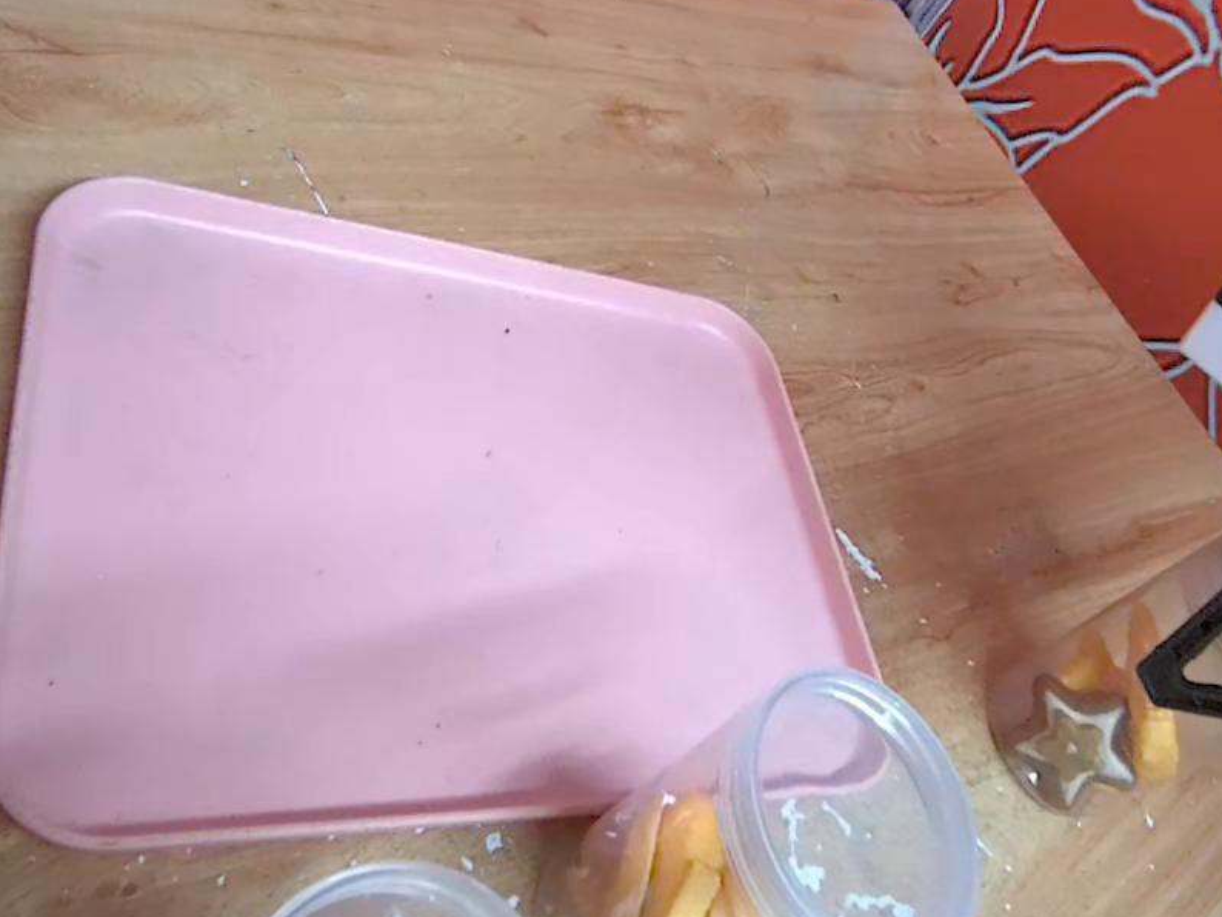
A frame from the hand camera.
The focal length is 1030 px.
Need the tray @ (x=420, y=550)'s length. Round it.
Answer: 31 cm
